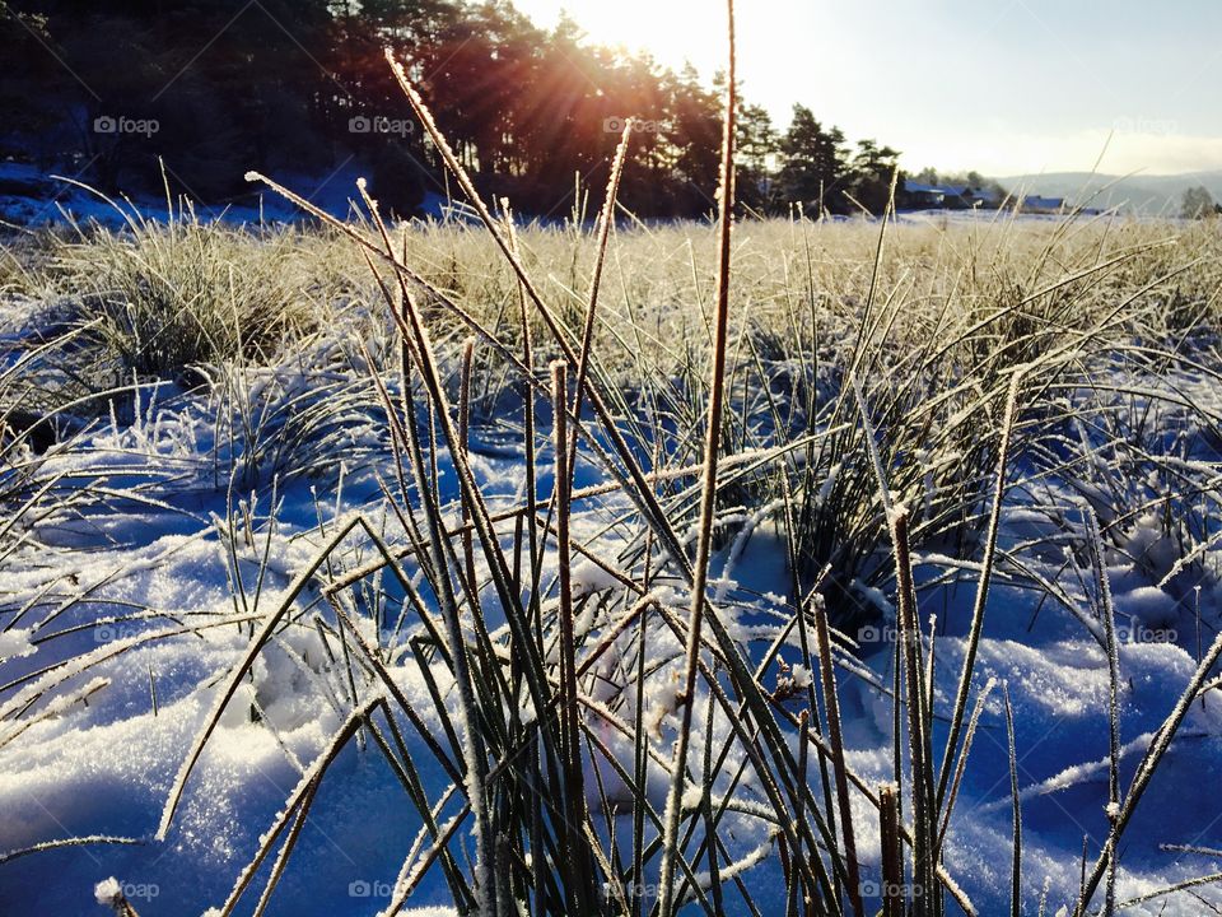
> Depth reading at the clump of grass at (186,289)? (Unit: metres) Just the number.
2.32
